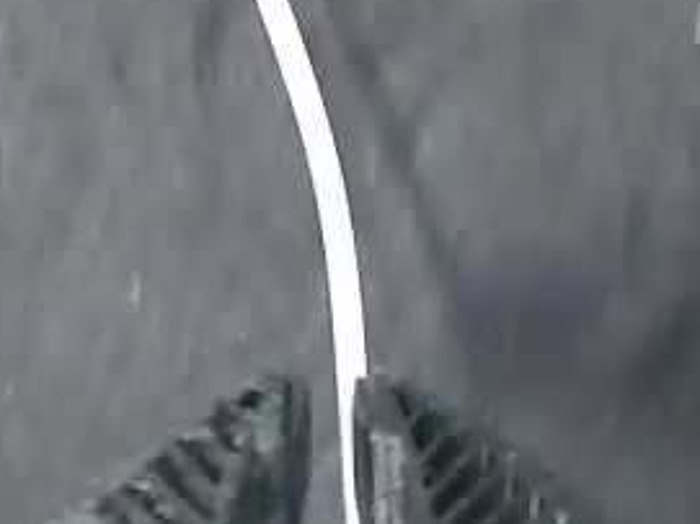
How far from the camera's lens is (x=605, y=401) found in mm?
134

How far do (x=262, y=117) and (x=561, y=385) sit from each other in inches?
1.84

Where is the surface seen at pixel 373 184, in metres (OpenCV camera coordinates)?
(0.003, -0.009, 0.135)

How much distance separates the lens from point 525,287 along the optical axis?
133 mm

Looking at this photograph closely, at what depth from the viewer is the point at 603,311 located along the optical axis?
13.1 centimetres

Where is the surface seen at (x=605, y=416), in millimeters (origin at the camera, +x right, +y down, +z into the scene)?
(30, 18, 134)

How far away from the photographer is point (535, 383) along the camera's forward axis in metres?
0.135

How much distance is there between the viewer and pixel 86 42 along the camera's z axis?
0.138 meters

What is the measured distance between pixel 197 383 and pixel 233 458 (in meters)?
0.030

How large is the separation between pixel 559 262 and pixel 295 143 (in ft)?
0.109

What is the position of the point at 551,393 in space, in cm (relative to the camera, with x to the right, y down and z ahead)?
(2.4, 1.5, 13.5)

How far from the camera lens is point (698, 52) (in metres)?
0.123

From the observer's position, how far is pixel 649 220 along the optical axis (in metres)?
0.128

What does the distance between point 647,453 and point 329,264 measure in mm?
43

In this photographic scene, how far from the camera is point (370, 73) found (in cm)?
13.2

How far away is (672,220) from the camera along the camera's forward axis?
0.418ft
